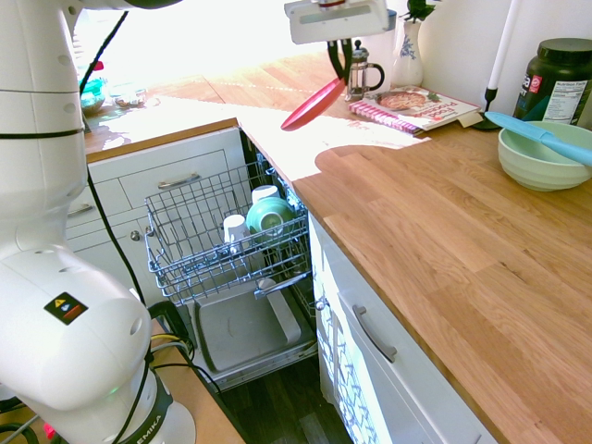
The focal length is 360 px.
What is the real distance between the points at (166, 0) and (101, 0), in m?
0.061
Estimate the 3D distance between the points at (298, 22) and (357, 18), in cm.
12.0
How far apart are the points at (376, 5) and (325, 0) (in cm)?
9.6
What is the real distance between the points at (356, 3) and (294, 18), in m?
0.128
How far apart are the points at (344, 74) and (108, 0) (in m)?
0.565
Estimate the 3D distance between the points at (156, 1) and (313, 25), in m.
0.515
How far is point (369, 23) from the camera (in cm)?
69.0
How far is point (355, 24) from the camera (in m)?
0.698
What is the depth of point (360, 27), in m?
0.699
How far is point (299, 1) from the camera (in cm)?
71.4
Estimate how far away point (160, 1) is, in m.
0.282
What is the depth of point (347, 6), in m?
0.681
